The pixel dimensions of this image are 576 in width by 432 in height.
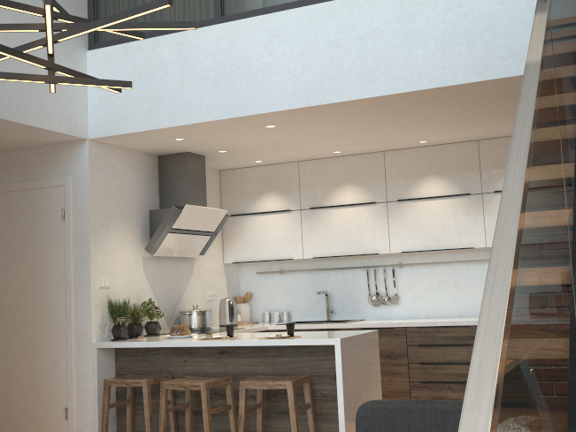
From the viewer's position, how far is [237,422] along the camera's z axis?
5597 millimetres

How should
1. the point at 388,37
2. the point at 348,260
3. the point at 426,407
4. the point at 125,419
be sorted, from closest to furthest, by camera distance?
the point at 426,407
the point at 388,37
the point at 125,419
the point at 348,260

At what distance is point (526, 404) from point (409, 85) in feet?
14.1

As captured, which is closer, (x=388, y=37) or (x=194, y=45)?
(x=388, y=37)

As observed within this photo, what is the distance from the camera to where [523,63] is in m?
4.72

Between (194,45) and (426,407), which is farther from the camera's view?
(194,45)

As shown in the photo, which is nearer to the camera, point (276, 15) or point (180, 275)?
point (276, 15)

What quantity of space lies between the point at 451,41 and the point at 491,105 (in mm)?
803

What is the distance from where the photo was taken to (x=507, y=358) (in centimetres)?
77

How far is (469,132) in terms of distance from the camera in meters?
6.48

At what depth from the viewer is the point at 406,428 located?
3552mm

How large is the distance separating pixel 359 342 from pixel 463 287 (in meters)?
2.08

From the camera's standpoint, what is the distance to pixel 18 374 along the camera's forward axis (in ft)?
20.2

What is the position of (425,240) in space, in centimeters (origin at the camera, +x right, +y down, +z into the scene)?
(122, 22, 701)

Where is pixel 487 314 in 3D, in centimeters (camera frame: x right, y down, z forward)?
(19, 9, 75)

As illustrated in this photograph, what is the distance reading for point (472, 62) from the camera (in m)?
4.84

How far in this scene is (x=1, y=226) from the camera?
249 inches

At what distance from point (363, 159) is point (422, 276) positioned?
1.22 m

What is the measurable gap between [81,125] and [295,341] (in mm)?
2356

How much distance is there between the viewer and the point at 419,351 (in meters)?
6.70

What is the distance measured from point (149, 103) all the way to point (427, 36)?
6.94ft

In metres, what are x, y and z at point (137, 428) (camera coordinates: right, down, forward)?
(-1.13, 1.60, 5.93)

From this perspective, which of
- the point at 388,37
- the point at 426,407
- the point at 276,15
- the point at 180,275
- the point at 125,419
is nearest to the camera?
the point at 426,407
